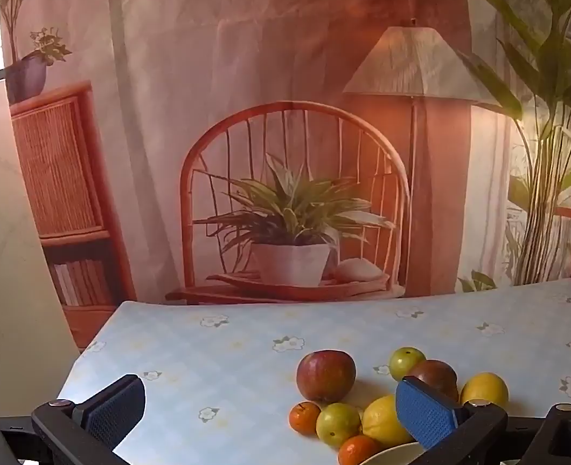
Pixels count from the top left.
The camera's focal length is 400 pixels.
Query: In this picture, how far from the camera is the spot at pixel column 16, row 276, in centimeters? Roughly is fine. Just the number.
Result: 87
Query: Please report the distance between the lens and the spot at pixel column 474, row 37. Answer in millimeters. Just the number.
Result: 573
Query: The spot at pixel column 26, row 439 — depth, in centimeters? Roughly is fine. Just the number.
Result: 8
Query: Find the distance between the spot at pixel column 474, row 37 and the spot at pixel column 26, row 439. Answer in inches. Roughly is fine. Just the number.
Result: 29
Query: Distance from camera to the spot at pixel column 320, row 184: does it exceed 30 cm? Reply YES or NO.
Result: YES
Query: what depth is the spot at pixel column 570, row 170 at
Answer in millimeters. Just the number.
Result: 647
